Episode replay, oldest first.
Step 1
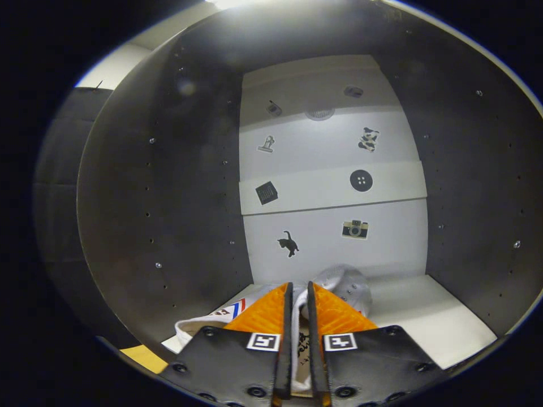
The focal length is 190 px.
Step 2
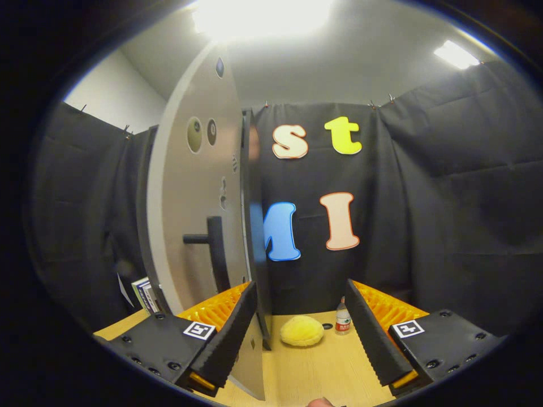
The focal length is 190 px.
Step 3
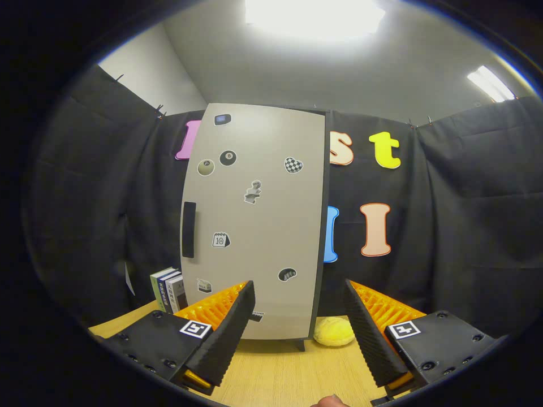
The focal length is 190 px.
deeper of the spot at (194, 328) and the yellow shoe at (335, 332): the yellow shoe at (335, 332)
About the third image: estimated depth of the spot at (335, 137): 96.5 cm
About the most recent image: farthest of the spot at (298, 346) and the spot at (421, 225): the spot at (421, 225)
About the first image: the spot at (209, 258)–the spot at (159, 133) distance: 21.2 cm
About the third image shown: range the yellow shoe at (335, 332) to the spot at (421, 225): 74.1 cm
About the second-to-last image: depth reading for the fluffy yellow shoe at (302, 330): 50.3 cm
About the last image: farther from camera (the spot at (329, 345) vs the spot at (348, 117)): the spot at (348, 117)
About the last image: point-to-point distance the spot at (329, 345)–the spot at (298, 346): 11.4 cm
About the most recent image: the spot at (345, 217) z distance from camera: 87.2 cm
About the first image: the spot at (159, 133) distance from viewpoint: 19.1 cm
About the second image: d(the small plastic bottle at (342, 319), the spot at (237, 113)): 87.0 cm
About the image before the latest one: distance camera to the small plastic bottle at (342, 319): 52.3 cm
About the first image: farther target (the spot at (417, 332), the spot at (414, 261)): the spot at (414, 261)
